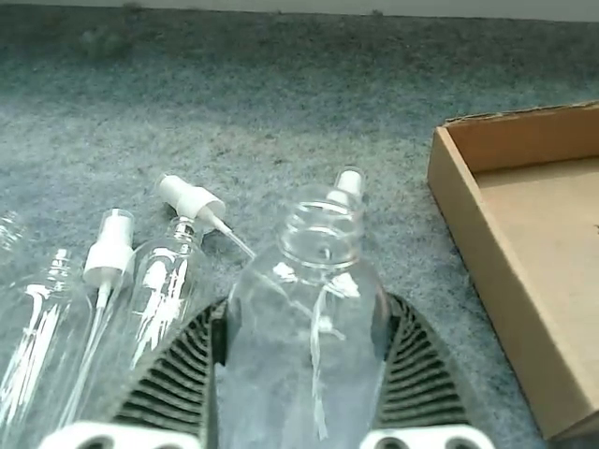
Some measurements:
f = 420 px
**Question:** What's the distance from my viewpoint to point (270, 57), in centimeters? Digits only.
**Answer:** 36.1

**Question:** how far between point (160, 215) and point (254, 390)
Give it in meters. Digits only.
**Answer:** 0.165

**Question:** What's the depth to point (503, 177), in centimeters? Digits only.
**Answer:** 25.9

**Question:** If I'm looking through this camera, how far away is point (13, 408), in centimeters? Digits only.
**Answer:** 18.5

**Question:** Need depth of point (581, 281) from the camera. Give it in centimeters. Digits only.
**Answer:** 21.2

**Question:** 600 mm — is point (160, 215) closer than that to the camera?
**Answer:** Yep.

